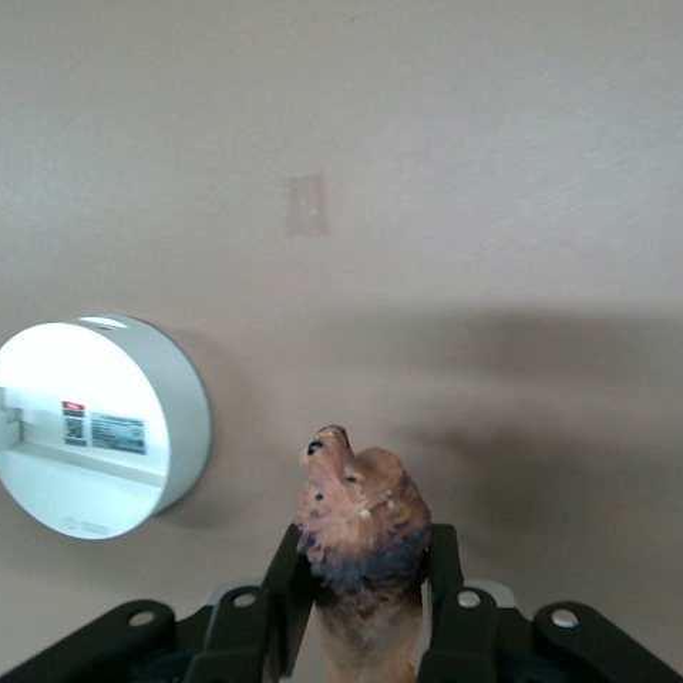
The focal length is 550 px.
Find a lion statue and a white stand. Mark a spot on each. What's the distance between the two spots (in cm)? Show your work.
Lion statue: pixel (363, 534), depth: about 12.9 cm
White stand: pixel (94, 424), depth: about 29.1 cm
Offset in the image plane: about 15.5 cm
Depth offset = 29.1 - 12.9 = 16.2 cm
Straight-line distance = sqrt(offset in the image plane^2 + depth offset^2) = sqrt(15.5^2 + 16.2^2) = 22.4 cm
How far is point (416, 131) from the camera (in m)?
0.251
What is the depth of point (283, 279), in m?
0.279
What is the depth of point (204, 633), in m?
0.111
